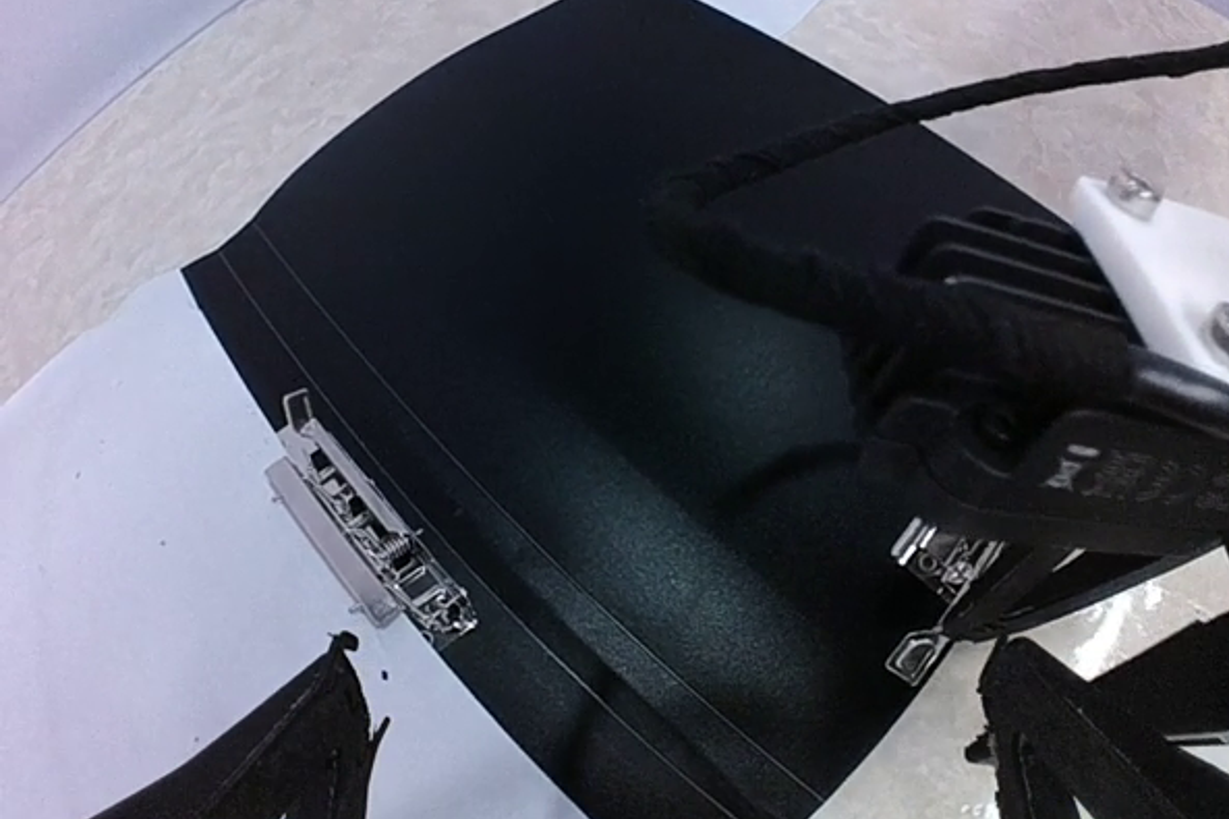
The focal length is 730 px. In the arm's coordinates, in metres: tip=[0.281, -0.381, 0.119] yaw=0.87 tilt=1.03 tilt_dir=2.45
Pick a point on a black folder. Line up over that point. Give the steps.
Black folder: at (581, 312)
Where the gripper would land: (680, 726)
Offset right in the image ≈ -0.032 m
Offset up in the image ≈ 0.138 m
Image right, in the arm's axes = (cos(yaw), sin(yaw)) = (cos(0.87), sin(0.87)) = (0.645, 0.764)
Image up, in the arm's axes = (-sin(yaw), cos(yaw)) = (-0.764, 0.645)
Move = offset right × image right + offset up × image up = -0.032 × (0.645, 0.764) + 0.138 × (-0.764, 0.645) = (-0.126, 0.065) m
New position = tip + move = (0.281, -0.381) + (-0.126, 0.065) = (0.155, -0.316) m
Distance to move = √((-0.126)² + 0.065²) = 0.142 m
Lined up to begin with (within 0.02 m)? 0.142 ≥ 0.02, so no
